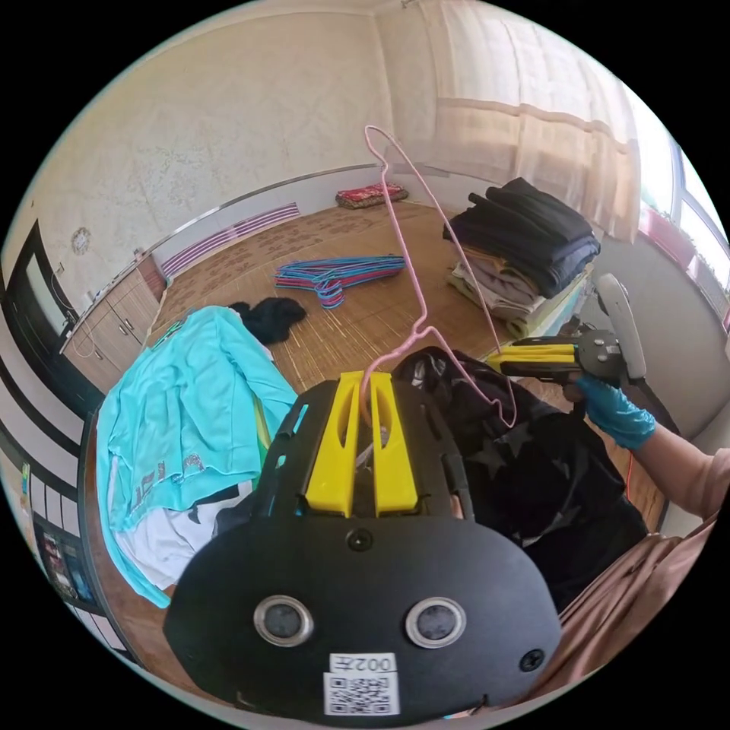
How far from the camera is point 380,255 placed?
888mm

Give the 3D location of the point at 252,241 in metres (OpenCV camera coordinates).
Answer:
(-0.960, -1.079, 1.444)

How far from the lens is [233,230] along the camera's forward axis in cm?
145.8

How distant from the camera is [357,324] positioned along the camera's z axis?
0.590m

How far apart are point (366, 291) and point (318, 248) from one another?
1.944 ft

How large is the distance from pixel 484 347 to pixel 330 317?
43.6cm

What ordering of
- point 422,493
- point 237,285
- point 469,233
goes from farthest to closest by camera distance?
point 237,285 > point 469,233 > point 422,493

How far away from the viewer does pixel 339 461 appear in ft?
0.242

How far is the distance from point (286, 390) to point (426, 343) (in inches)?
13.39

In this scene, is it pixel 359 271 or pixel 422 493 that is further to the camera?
pixel 359 271

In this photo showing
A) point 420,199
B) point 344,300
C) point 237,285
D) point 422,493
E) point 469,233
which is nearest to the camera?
point 422,493

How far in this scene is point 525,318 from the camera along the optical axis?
474mm

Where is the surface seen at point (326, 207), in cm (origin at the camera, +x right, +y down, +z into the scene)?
(-42.0, -165.0, 178.2)

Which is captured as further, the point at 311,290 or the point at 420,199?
the point at 420,199

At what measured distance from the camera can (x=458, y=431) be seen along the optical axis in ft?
1.185

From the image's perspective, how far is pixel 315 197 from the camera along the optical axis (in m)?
1.663

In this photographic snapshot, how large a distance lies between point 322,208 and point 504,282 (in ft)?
6.774

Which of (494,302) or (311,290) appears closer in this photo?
(494,302)

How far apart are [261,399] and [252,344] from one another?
16.4cm

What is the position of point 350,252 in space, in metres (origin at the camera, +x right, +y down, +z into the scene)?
(-0.086, -0.566, 0.937)

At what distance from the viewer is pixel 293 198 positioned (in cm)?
157.6

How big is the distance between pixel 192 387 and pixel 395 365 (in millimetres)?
475

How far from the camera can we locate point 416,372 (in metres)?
0.429
